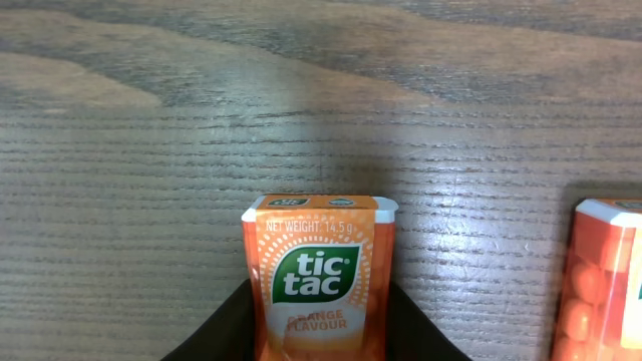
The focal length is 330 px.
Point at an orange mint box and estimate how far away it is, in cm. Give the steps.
Location: (319, 237)
Opposite edges: (251, 277), (389, 277)
Size in the image = 389 − 251 = 138 px
Real size ≈ 3.4 cm
Depth = focal length × real size ÷ size in the image = 330 × 3.4 ÷ 138 = 8.1 cm
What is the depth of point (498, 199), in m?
0.088
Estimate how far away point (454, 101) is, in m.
0.084
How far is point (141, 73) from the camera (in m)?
0.088
